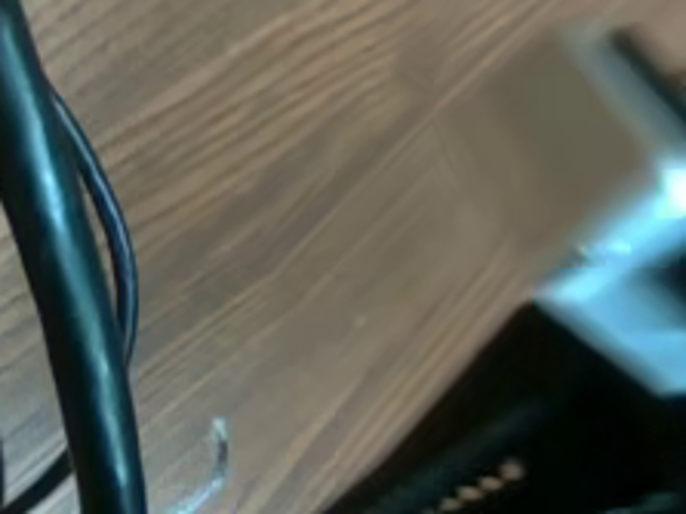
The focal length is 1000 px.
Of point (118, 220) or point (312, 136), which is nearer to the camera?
point (118, 220)

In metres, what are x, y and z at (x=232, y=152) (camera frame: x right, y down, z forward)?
(-0.047, -0.044, 0.419)

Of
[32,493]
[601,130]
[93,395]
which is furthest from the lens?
[32,493]

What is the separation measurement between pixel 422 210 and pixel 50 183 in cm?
42.3

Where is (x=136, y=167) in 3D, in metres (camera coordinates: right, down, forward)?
(-0.082, -0.035, 0.388)

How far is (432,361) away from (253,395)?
109 mm

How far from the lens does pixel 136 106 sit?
386 mm

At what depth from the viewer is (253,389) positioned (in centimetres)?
43.4

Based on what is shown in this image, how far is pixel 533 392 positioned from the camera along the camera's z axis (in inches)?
7.56

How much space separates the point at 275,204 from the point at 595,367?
0.261 metres

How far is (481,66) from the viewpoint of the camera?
20.46 inches

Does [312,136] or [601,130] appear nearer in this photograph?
[601,130]

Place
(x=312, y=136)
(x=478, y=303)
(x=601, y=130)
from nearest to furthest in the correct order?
(x=601, y=130), (x=312, y=136), (x=478, y=303)

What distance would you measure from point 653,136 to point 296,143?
0.318 metres

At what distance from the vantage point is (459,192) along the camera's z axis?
1.689 ft

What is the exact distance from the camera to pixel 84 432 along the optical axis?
0.082 meters

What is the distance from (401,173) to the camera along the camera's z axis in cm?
48.6

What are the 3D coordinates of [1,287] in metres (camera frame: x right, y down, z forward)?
(-0.125, 0.011, 0.351)

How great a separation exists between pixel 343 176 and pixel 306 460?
12.9 centimetres

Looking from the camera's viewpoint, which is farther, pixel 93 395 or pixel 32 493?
pixel 32 493

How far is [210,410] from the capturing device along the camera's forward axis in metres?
0.420

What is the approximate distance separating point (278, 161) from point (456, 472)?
0.257m

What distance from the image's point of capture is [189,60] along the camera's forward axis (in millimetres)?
402
